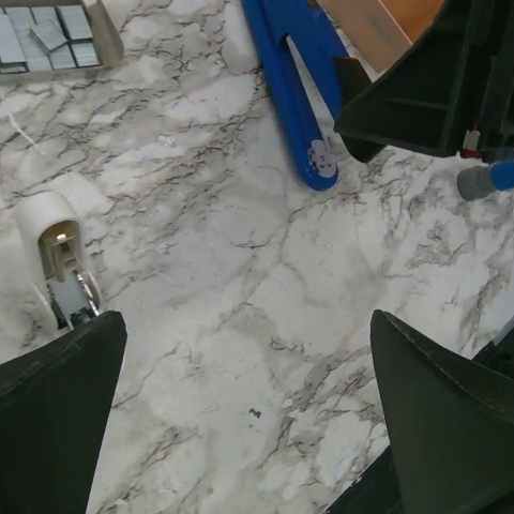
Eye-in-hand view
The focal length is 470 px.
How far should you strafe to line up with the open box at [105, 43]? [inches] No need to be exact.

left 3

How far must the end effector move forward until its tips are level with the open box at [105, 43]? [inches] No need to be exact.

7

